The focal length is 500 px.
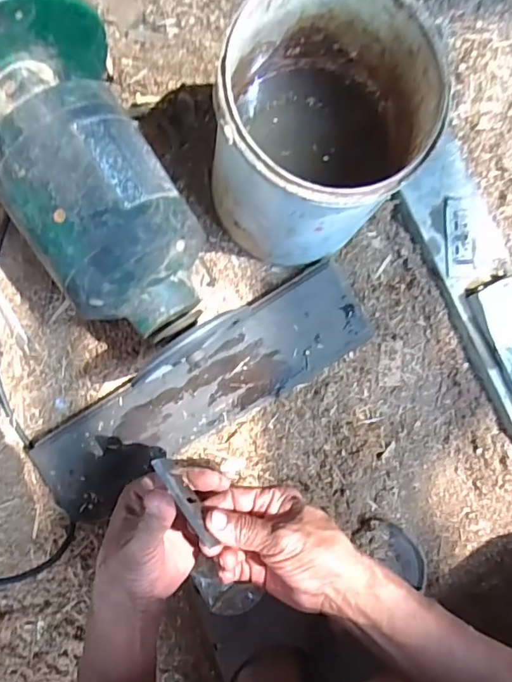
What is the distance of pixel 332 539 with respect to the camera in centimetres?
35.6

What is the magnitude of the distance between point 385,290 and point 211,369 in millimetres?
220

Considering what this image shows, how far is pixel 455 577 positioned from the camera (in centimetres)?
55.8

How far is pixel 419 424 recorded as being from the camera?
0.581 m

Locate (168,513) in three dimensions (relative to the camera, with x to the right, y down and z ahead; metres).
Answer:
(-0.065, 0.129, 0.357)

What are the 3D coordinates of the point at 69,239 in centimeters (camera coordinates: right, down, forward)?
(-14.1, -7.4, 39.1)

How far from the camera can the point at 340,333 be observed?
54.7 cm

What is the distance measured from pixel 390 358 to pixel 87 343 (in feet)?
1.114

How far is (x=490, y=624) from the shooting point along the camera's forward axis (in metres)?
0.543

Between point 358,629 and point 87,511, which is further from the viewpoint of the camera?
point 87,511

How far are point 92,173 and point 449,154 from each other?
392mm

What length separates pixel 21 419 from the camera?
0.540 meters

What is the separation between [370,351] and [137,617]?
0.367 metres

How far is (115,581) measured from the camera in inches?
14.71

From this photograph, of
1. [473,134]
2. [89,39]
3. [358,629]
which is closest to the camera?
[358,629]

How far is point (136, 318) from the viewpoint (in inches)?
17.04

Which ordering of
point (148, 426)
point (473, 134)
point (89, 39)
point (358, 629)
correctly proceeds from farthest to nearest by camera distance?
point (473, 134)
point (148, 426)
point (89, 39)
point (358, 629)

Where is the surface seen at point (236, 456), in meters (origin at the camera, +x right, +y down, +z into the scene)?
(-0.022, 0.126, 0.531)

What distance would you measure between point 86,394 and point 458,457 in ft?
1.413

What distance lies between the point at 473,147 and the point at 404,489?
15.74 inches

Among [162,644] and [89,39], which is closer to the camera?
[89,39]

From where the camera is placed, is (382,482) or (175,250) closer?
(175,250)

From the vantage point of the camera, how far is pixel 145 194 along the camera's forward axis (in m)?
0.401
